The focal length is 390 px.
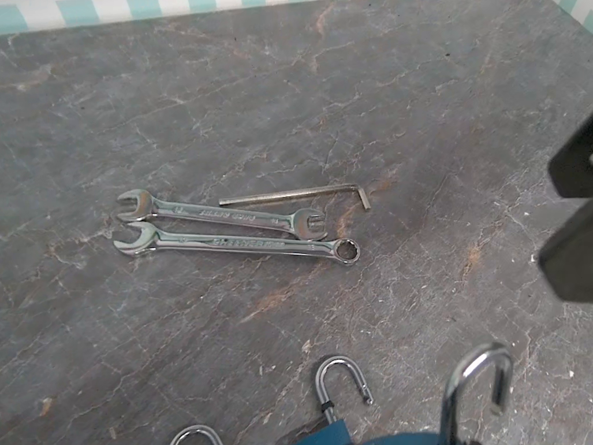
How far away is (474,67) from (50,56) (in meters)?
0.429

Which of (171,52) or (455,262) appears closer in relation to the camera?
(455,262)

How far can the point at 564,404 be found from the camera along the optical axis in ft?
0.745

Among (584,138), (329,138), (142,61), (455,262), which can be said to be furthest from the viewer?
(142,61)

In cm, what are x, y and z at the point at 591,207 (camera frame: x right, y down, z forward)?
(7.1, -0.4, 7.9)

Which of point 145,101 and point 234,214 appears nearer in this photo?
point 234,214

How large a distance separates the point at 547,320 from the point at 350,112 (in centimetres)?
26.0

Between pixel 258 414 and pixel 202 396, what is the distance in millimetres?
35

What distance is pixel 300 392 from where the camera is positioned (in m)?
0.248

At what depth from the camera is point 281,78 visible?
1.392ft

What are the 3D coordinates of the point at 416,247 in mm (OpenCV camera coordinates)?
(99, 19, 305)

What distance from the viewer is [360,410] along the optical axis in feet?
0.782

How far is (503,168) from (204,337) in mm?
301

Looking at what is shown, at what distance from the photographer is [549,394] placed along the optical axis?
0.232 m

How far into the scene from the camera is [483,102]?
41.2 centimetres

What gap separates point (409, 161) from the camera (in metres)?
0.361

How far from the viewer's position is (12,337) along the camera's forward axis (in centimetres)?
28.0

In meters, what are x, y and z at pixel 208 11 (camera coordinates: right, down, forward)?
(-0.095, -0.235, 0.529)

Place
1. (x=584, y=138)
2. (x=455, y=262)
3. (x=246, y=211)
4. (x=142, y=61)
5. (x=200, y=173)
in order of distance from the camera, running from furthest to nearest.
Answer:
(x=142, y=61) → (x=200, y=173) → (x=246, y=211) → (x=455, y=262) → (x=584, y=138)

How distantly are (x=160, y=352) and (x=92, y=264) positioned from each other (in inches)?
3.09

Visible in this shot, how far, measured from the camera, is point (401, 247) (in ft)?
1.004

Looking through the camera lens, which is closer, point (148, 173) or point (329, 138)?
point (148, 173)

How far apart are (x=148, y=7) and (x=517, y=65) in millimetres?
440
